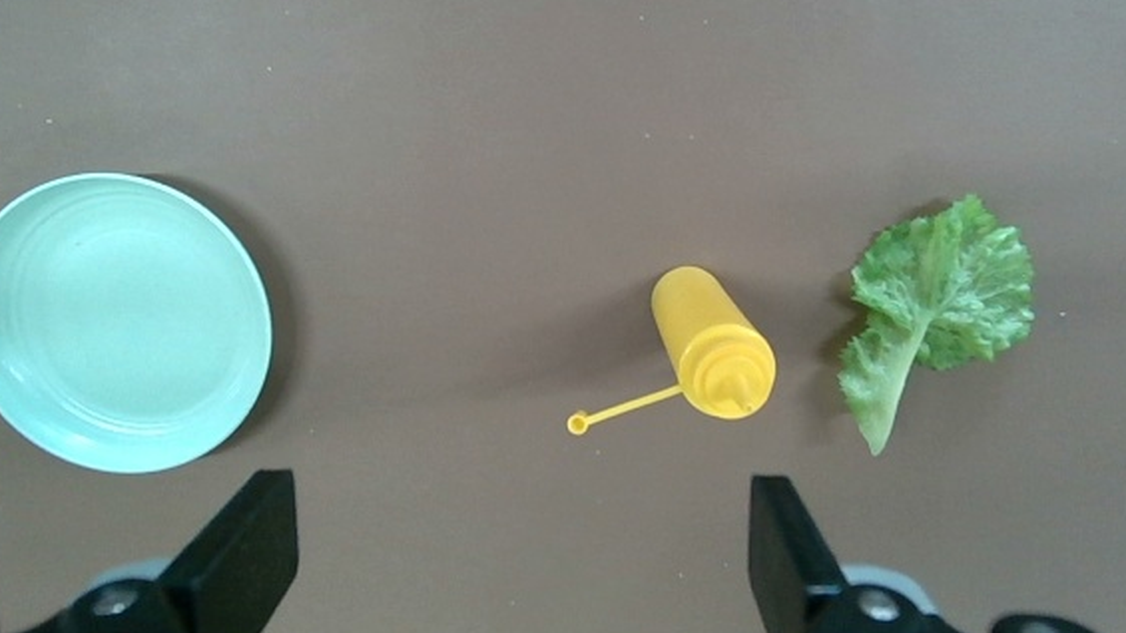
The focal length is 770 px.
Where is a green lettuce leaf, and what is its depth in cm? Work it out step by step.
Position in the image: (935, 299)
Edges: (837, 378), (1019, 232)
Apparent size = sqrt((1019 - 837)^2 + (378 - 232)^2) = 233 px
Physical size ≈ 15.3 cm
Depth = focal length * physical size / apparent size = 770 * 15.3 / 233 = 50.6 cm
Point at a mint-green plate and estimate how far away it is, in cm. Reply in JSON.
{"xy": [114, 321], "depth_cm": 51.1}
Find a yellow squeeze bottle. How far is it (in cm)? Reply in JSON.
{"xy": [714, 343], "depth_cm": 37.8}
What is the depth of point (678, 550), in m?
0.541
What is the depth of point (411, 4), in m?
0.489
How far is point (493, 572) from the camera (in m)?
0.543
